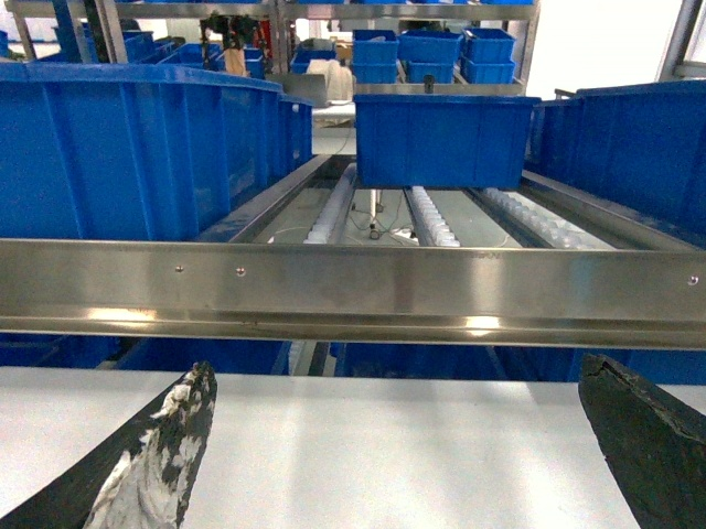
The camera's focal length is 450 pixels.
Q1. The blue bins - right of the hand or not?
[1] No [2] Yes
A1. [1] No

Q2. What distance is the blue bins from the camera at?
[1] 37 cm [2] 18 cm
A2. [1] 37 cm

